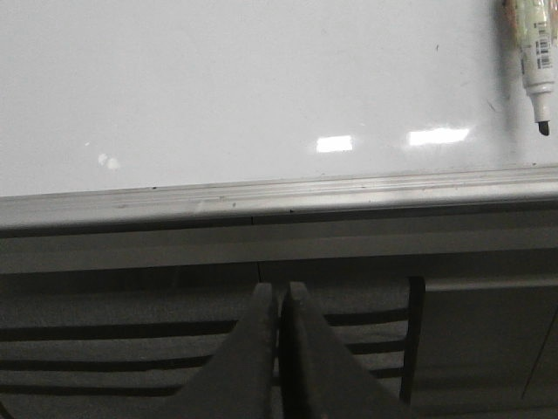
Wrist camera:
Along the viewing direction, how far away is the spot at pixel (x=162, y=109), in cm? 26.2 centimeters
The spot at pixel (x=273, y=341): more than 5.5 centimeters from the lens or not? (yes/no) Yes
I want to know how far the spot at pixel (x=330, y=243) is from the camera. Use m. 0.283 meters
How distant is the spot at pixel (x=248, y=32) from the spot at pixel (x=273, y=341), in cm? 21.1 centimeters
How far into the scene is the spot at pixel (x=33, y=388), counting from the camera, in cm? 43.2 centimeters
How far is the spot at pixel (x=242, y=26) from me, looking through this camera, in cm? 25.6 centimeters
